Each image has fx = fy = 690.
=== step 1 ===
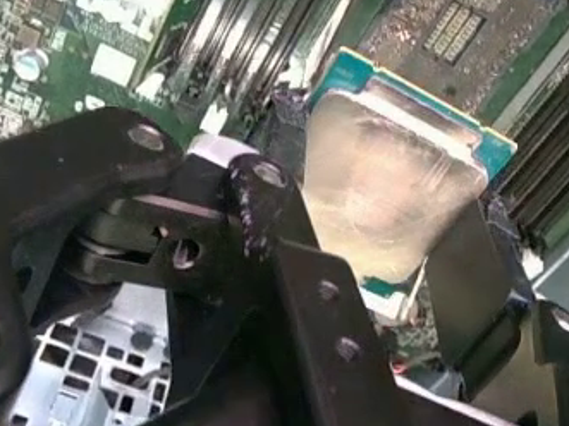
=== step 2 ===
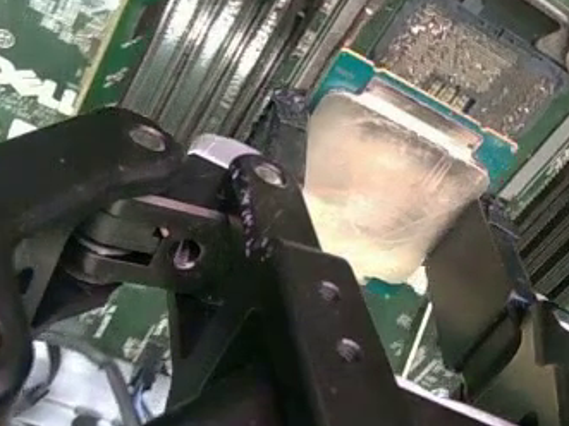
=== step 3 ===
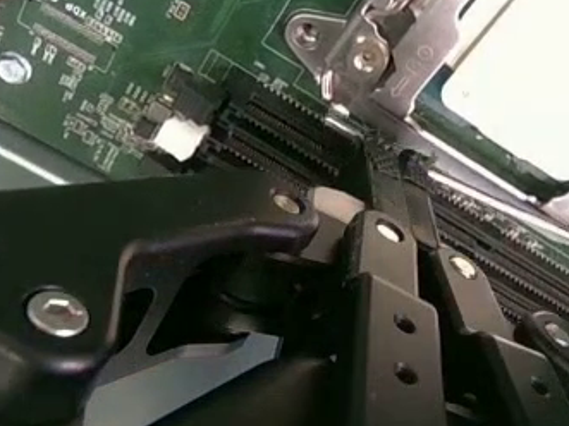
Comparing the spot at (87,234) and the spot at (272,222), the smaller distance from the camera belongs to the spot at (87,234).
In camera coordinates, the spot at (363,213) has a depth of 12.2cm.
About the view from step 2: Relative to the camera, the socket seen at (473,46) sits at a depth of 17.5cm.
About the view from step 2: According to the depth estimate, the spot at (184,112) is 19.1cm from the camera.
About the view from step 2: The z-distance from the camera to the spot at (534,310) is 11.8cm.
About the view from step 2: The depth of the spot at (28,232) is 8.0cm.
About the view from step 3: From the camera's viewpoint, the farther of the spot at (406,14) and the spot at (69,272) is the spot at (406,14).
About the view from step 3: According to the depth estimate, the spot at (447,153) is 15.2cm from the camera.
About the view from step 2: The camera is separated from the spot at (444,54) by 17.6cm.
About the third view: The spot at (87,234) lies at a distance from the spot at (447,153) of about 9.3cm.
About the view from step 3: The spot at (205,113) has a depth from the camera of 14.1cm.
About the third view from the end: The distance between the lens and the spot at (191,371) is 9.9cm.
